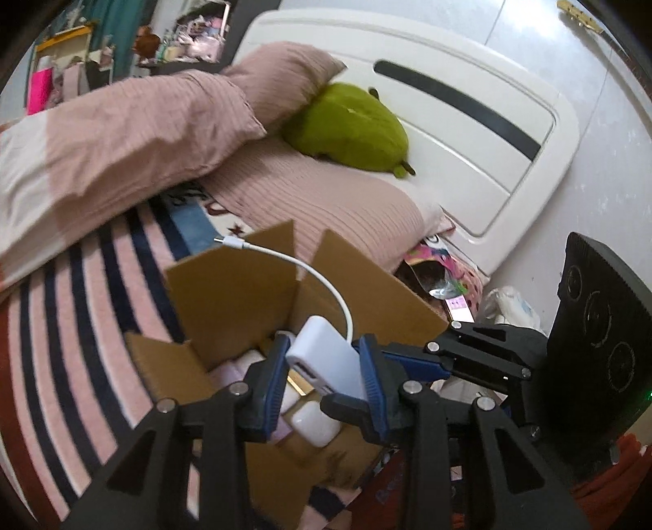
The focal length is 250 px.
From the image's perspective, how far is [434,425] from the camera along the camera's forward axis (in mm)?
58

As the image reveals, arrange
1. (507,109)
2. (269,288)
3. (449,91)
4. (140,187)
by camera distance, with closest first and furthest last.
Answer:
(269,288), (140,187), (507,109), (449,91)

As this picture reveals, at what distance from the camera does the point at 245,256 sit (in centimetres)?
20.1

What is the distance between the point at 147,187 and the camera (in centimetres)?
34.6

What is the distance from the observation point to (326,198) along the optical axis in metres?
0.442

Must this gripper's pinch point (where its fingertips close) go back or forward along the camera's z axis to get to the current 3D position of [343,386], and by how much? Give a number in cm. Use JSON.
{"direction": "back", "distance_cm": 2.8}

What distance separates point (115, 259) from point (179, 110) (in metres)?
0.289

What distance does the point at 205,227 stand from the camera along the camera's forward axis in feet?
1.406

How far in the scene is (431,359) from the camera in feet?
0.369

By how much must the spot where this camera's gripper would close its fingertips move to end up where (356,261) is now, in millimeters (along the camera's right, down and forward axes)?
(29, -48, 91)

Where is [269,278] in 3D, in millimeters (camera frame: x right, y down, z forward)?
(-53, 2, 234)

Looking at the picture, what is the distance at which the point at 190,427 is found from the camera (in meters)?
0.063

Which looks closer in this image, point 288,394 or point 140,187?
point 288,394

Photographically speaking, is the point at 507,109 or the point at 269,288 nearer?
the point at 269,288

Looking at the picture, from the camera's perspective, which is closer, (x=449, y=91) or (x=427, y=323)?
(x=427, y=323)

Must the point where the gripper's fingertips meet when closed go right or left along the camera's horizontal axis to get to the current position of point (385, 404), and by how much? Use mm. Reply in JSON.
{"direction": "right", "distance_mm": 20}

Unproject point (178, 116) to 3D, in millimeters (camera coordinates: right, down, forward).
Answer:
(-266, -289, 326)

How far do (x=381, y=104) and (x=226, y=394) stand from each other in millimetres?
695

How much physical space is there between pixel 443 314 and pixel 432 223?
0.732 feet

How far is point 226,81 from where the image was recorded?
36.2cm

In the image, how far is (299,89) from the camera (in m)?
0.441

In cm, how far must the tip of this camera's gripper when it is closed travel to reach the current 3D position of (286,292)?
13.9

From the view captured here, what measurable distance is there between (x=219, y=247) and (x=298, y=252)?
0.216 meters

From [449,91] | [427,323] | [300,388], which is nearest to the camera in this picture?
[427,323]

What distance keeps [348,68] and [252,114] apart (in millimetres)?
491

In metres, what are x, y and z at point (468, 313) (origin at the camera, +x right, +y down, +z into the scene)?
(0.304, 0.080, 0.466)

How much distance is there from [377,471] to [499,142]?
0.716 m
